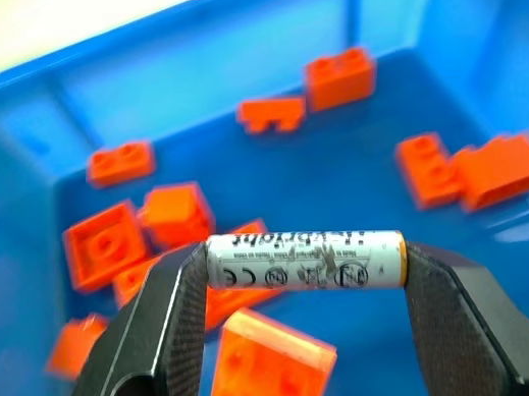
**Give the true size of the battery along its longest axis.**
4.8 cm

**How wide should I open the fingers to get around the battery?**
1.4 cm

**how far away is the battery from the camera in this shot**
9.5 cm

